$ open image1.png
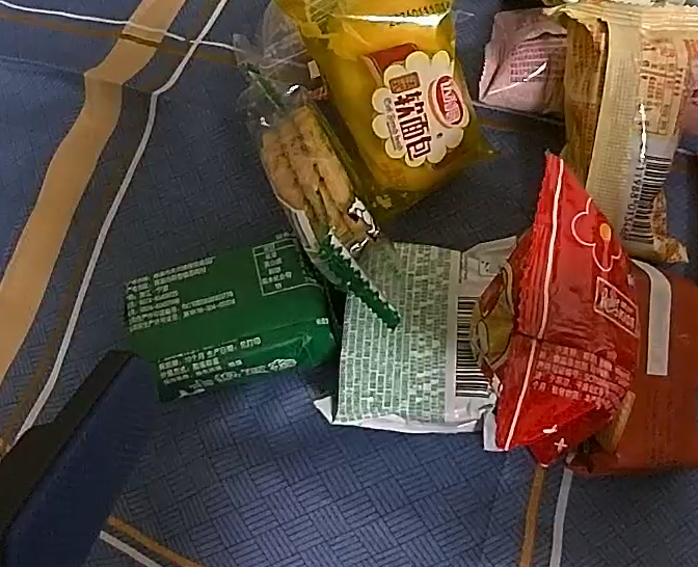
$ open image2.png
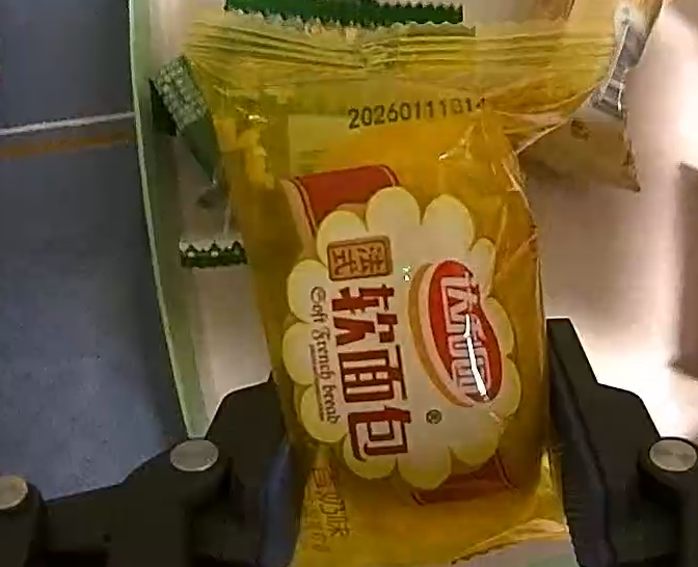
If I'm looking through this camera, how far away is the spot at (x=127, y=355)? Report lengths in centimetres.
19.0 centimetres
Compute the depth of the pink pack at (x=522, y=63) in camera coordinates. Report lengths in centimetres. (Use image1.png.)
22.4 centimetres
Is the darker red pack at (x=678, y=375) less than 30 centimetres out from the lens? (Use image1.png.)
yes
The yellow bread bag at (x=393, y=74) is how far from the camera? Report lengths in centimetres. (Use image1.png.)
18.5 centimetres
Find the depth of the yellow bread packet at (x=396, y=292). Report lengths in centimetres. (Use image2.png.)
8.9 centimetres
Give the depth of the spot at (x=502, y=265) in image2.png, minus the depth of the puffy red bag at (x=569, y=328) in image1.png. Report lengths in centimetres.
-5.9 centimetres
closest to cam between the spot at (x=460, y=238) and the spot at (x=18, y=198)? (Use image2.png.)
the spot at (x=460, y=238)
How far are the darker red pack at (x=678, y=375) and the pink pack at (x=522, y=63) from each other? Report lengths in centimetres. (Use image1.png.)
12.8 centimetres
